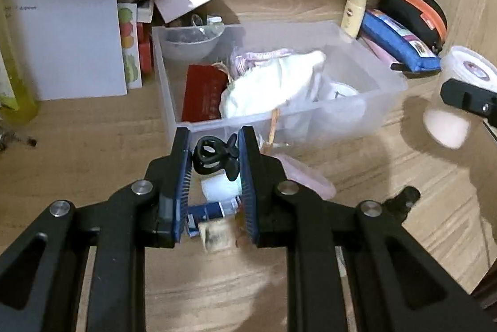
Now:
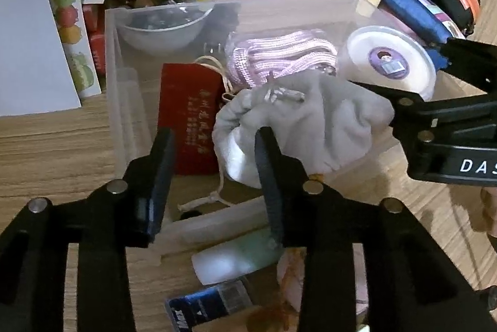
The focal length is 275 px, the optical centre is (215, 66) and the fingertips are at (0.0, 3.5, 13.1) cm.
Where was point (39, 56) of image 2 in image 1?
[103, 54]
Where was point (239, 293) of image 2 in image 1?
[233, 205]
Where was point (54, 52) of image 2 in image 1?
[113, 53]
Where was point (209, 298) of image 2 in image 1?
[212, 208]
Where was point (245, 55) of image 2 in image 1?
[243, 62]
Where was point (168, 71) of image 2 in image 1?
[192, 70]
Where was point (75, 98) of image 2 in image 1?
[124, 87]
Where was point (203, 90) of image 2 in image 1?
[215, 82]
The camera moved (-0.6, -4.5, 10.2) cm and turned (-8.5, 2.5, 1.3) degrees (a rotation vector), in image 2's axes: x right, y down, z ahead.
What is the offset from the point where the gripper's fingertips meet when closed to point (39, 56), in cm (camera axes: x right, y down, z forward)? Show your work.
In image 1: (103, 54)
Lens distortion: too large to triangulate
Estimated depth ≈ 17.5 cm
Right of the camera ≈ -13.2 cm
Down from the camera ≈ -0.7 cm
From the fingertips = (right, down, depth) - fingertips = (-13.2, -0.7, 17.5) - (0.0, 3.5, 13.1) = (-13.2, -4.2, 4.4) cm
Between the fingers? no
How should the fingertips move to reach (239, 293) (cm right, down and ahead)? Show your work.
In image 1: (233, 205)
Lens distortion: too large to triangulate
Estimated depth ≈ 11.5 cm
Right of the camera ≈ 1.4 cm
Down from the camera ≈ 12.9 cm
From the fingertips = (right, down, depth) - fingertips = (1.4, 12.9, 11.5) - (0.0, 3.5, 13.1) = (1.4, 9.4, -1.6) cm
Between the fingers? no
